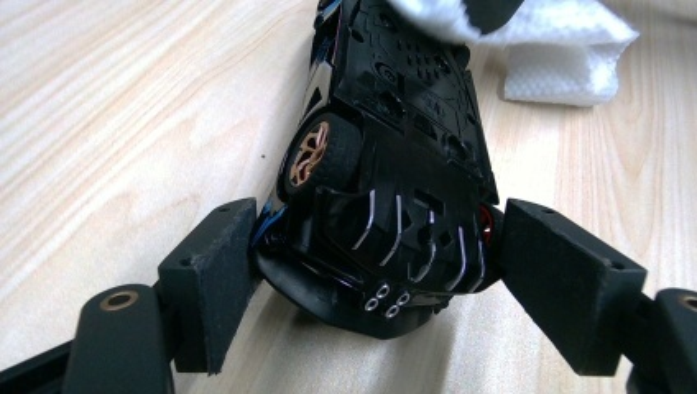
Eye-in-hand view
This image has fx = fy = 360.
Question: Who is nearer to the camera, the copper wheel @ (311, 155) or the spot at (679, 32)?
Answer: copper wheel @ (311, 155)

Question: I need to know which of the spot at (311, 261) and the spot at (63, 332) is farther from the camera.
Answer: spot at (63, 332)

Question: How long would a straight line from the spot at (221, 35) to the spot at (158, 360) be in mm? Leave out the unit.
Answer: 163

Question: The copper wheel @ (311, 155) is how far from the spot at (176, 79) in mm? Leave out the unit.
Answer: 110

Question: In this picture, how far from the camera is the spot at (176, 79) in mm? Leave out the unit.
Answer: 154

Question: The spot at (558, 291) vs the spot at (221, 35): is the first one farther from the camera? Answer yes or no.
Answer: no

